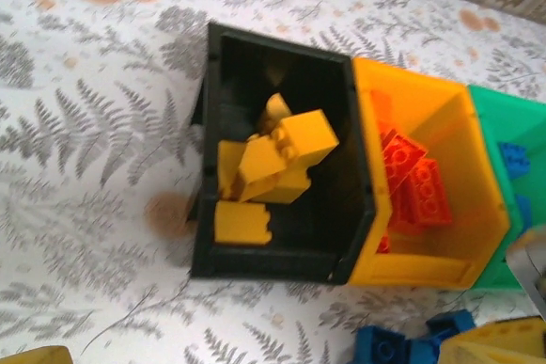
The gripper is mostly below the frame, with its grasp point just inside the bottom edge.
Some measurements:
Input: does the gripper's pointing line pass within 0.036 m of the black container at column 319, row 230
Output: Nope
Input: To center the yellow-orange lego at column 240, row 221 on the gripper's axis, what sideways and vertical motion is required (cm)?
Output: left: 0.9, down: 4.1
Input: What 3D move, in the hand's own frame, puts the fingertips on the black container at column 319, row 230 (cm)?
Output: right: 5.6, down: 6.5, forward: 20.5
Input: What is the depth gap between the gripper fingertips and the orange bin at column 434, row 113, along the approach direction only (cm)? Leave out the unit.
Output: 29.3
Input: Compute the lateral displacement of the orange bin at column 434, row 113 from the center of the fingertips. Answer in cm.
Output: right: 17.6
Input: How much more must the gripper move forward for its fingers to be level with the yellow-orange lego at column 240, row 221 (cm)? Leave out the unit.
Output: 17.1
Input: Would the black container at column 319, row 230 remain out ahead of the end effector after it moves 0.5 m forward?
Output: Nope
